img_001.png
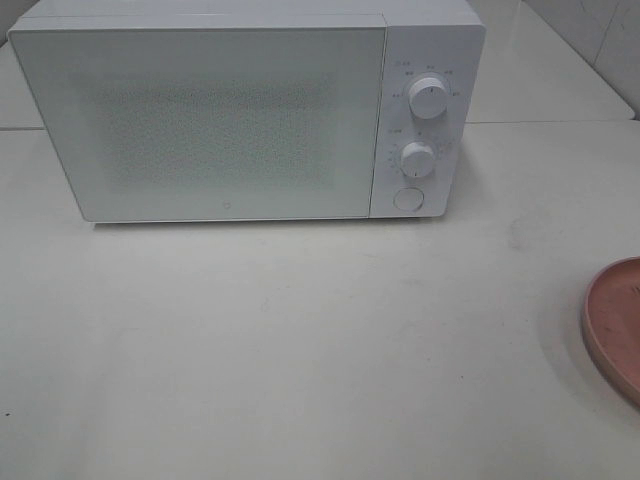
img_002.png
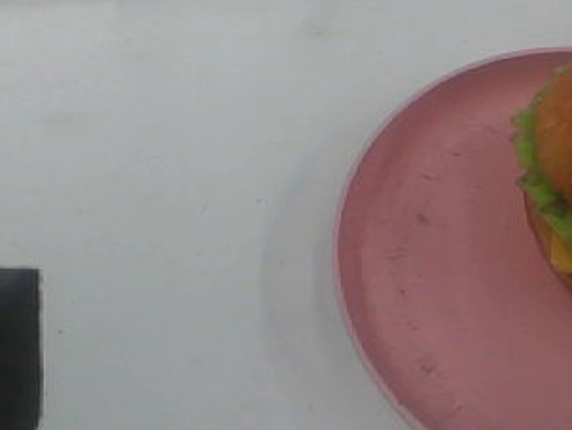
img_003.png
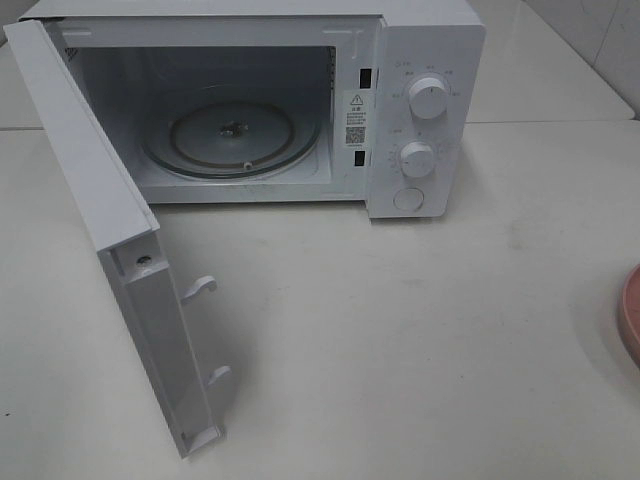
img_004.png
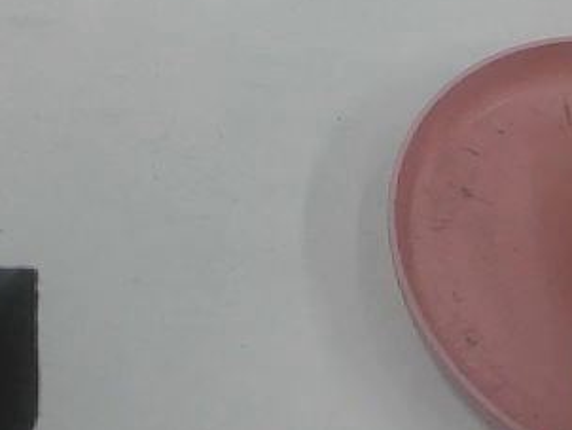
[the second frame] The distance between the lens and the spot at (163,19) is fifty-two centimetres.
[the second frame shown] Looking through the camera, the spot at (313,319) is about forty-one centimetres away.
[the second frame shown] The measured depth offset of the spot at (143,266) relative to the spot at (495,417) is six centimetres.
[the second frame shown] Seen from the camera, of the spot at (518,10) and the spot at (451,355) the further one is the spot at (518,10).
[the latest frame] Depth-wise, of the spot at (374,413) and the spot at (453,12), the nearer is the spot at (374,413).
